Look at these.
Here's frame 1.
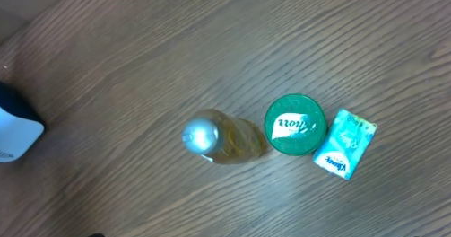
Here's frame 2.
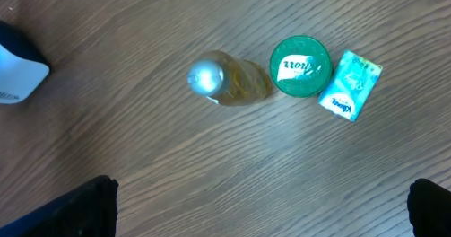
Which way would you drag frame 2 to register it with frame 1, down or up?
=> down
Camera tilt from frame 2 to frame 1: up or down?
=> up
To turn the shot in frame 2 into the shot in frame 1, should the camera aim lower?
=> no
